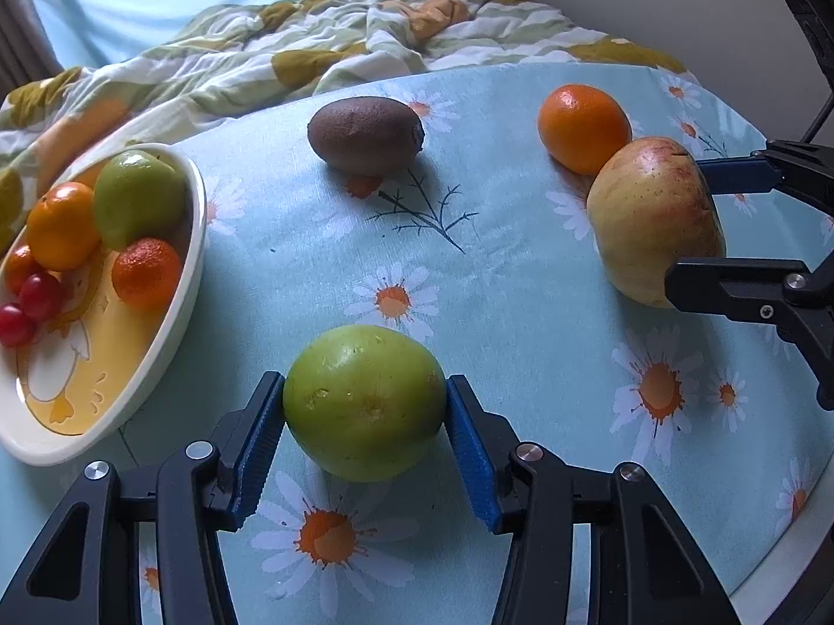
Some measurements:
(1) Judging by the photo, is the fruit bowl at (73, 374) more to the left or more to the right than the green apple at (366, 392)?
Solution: left
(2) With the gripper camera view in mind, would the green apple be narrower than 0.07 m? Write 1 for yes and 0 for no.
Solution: 1
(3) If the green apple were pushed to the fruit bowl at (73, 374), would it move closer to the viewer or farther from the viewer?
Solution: farther
